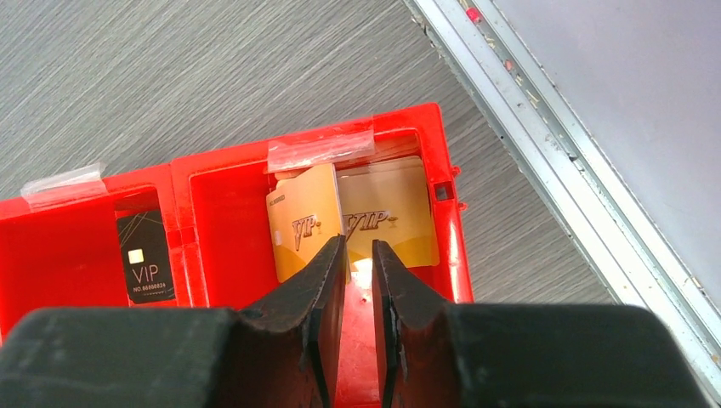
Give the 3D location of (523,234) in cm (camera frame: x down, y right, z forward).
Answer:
(1.6, 9.1, 20.8)

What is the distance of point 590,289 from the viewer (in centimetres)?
20.1

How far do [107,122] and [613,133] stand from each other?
1.103ft

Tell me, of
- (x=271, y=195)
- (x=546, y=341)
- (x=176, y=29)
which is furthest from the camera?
(x=176, y=29)

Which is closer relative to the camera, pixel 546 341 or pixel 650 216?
pixel 546 341

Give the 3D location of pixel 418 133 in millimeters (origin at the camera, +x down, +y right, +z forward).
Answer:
(-28, 22, 144)

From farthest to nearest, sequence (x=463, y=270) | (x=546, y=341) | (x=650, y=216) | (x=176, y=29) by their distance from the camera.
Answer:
(x=176, y=29) → (x=650, y=216) → (x=463, y=270) → (x=546, y=341)

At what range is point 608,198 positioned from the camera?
221 millimetres

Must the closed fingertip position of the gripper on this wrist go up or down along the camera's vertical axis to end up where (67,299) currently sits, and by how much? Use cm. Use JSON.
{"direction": "down", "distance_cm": 4.0}

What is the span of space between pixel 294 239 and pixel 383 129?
7.6cm

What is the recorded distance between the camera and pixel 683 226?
0.20 m

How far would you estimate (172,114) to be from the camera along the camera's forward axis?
25.6cm

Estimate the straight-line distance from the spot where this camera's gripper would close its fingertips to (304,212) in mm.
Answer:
41

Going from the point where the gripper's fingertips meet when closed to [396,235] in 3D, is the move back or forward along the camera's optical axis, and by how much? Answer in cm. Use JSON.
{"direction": "forward", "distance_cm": 5.3}

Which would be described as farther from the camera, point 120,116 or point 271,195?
point 120,116

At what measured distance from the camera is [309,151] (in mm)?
151

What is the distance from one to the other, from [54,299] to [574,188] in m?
0.31

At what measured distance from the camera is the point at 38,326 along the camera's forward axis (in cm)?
3.3

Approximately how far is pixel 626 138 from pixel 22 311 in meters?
0.34

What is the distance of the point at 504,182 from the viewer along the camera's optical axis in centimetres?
21.0

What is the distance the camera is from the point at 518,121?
22.3 centimetres

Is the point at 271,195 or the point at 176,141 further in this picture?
the point at 176,141

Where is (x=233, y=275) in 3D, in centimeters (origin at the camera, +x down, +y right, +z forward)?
(3.5, -6.3, 18.0)

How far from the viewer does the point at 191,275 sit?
0.16 meters

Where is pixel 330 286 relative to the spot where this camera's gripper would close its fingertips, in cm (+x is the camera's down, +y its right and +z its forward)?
(0.6, -0.6, -4.7)

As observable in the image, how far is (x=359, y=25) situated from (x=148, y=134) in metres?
0.17

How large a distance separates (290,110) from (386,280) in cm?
17.0
